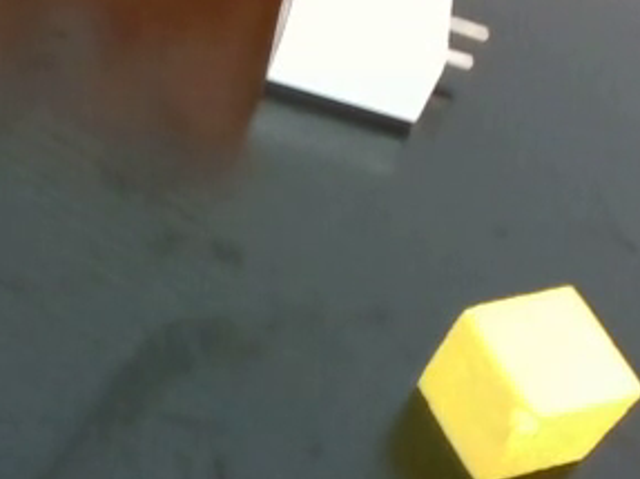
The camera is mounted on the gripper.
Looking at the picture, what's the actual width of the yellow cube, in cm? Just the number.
5.0

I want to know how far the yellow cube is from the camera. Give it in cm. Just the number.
35.0

